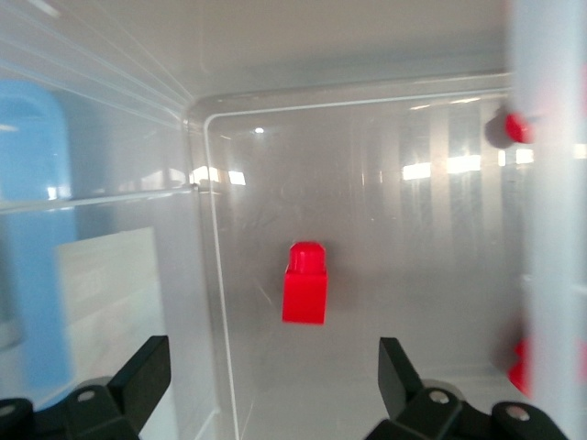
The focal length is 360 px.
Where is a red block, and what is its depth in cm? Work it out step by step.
Location: (306, 277)
Edge pixels: (303, 322), (308, 242)
Span in the image = √((308 - 303)² + (322 - 242)²) = 80 px
True span ≈ 5.8 cm
Depth = focal length · true span / span in the image = 360 · 5.8 / 80 = 26.1 cm
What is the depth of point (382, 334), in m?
0.29
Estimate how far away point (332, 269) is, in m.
0.29
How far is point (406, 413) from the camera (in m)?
0.10
